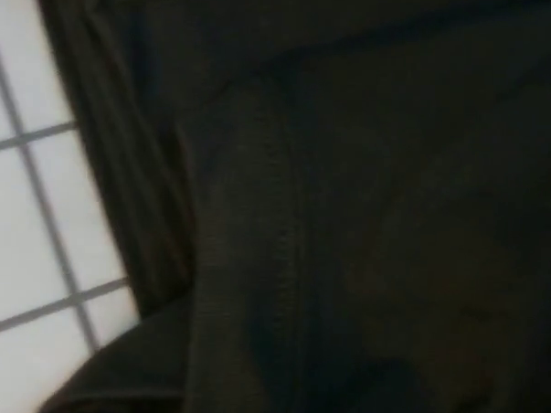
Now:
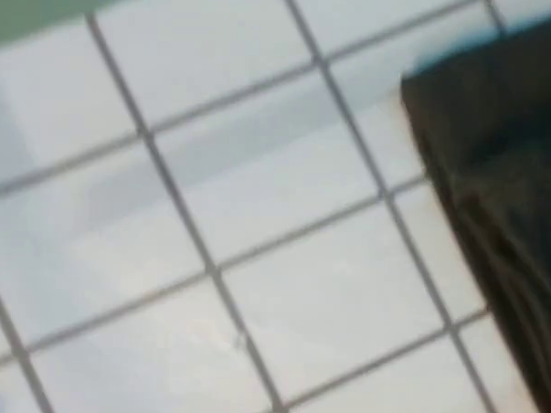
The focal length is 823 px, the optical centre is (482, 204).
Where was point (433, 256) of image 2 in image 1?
[13, 57]
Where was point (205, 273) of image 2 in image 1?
out of view
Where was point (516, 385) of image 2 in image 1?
[92, 212]
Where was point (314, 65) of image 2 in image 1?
out of view
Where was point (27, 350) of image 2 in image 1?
out of view
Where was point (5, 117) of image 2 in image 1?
out of view
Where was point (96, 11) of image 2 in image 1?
out of view
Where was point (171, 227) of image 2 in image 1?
out of view
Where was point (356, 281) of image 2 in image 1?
out of view
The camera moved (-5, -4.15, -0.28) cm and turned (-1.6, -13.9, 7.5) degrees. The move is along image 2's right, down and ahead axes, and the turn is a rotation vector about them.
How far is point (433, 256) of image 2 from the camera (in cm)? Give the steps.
Match in image 1: (13, 57)
Lens distortion: small
With the camera's turn undone = (13, 57) rotated by (1.6, 13.9, -7.5) degrees = (233, 93)
Disparity in x = 233 - 433 = -200 px
Pixels from centre = 233 - 482 = -249 px
Depth = (focal length * move right - pixels from centre * move ahead) / disparity = (823 * (-5) - (-249) * (-0.28)) / (-200) = (-4115 - 69.72) / (-200) = -4184.72 / (-200) = 20.9 cm
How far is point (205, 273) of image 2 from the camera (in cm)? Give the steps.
Match in image 1: out of view, so can't triangulate
Depth by eye ~ 20.6 cm
